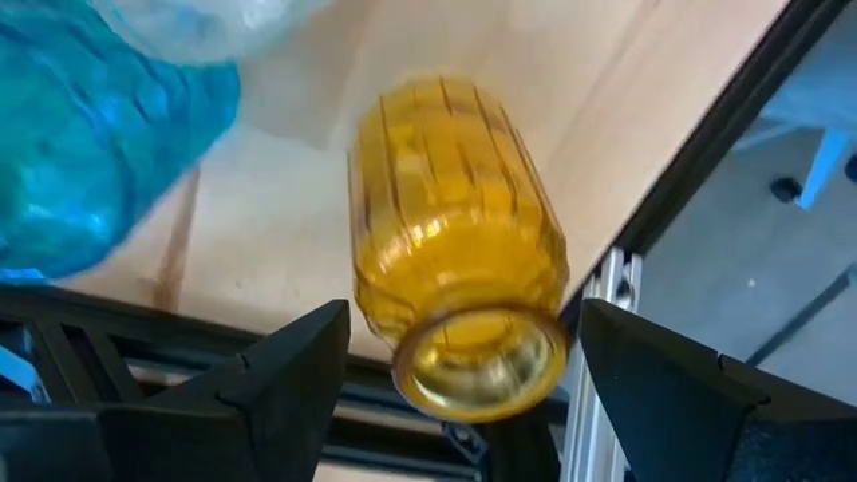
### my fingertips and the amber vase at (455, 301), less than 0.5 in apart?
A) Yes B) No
B

